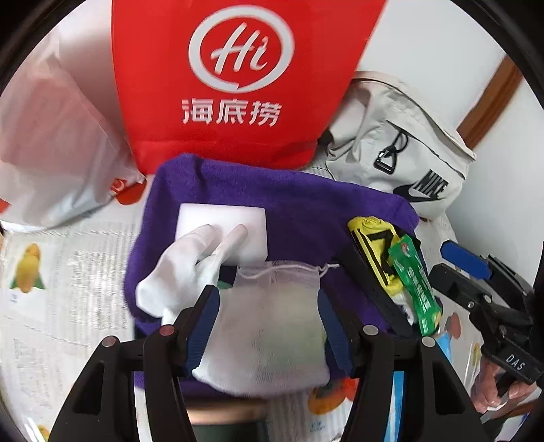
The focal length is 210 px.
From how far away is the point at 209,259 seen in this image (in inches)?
5.30

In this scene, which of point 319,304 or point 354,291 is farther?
point 354,291

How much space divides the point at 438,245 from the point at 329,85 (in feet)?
1.19

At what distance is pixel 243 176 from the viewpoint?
0.706ft

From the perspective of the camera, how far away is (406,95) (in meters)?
0.17

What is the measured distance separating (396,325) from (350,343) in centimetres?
17.4

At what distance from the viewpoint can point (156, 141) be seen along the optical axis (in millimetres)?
185

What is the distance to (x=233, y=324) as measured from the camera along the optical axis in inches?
5.09

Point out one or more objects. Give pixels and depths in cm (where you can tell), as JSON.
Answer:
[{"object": "white mesh drawstring pouch", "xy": [272, 326]}, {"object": "white glove", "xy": [180, 265], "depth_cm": 12.1}, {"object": "white sponge block", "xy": [221, 217], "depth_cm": 18.1}, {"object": "translucent plastic bag", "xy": [51, 153]}, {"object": "purple towel", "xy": [289, 204], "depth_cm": 24.3}]

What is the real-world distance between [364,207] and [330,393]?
235 mm

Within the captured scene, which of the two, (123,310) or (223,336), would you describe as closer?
(223,336)

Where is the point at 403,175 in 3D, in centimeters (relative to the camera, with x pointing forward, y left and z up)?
(23.9, -18.8, 8.4)

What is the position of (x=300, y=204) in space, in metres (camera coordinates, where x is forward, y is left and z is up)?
(0.247, -0.038, 0.038)

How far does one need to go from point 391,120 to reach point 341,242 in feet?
0.56

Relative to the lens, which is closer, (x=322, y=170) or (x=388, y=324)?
(x=388, y=324)

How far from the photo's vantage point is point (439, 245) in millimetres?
315

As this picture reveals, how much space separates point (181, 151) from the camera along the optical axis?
0.671 feet

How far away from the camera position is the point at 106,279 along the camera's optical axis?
0.519ft
